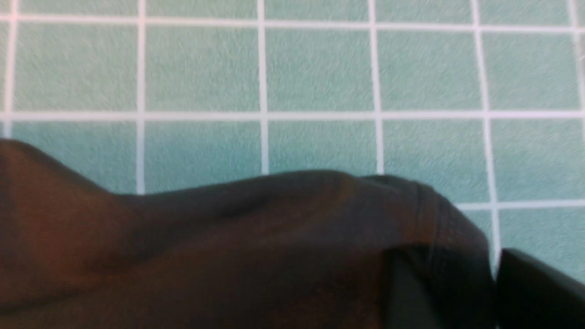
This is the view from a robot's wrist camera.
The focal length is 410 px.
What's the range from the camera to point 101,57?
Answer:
Looks like 6 inches.
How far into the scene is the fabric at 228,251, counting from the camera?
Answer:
Close to 5 inches.
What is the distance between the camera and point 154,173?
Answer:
About 6 inches.
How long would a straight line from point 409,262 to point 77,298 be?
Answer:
My estimate is 4 inches.
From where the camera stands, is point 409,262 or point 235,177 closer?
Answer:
Point 409,262 is nearer.
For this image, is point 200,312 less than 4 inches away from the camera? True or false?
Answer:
False
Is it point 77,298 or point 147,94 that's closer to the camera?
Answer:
Point 77,298 is nearer the lens.
